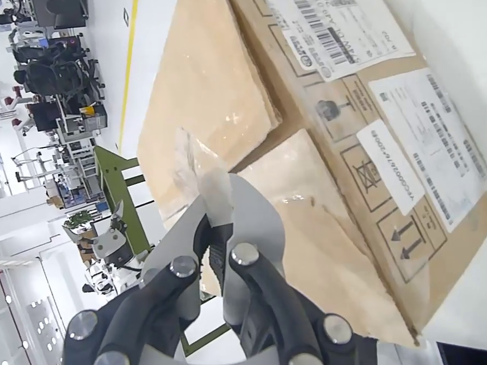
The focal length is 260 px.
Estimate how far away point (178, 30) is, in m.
0.178
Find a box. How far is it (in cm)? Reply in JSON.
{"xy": [350, 78], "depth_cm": 15.0}
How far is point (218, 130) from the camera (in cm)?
18.0
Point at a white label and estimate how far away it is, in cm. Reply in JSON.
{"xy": [398, 176], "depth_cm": 14.4}
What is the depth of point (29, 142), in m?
5.469
